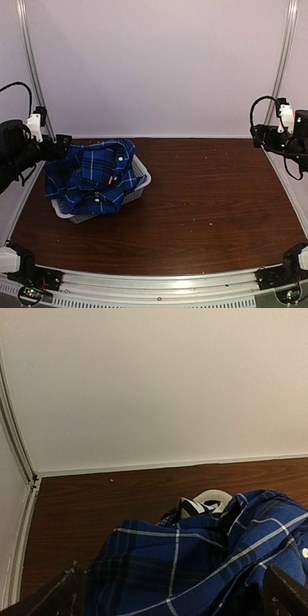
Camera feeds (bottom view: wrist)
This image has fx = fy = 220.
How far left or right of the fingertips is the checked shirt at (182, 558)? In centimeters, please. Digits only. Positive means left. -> -0.9
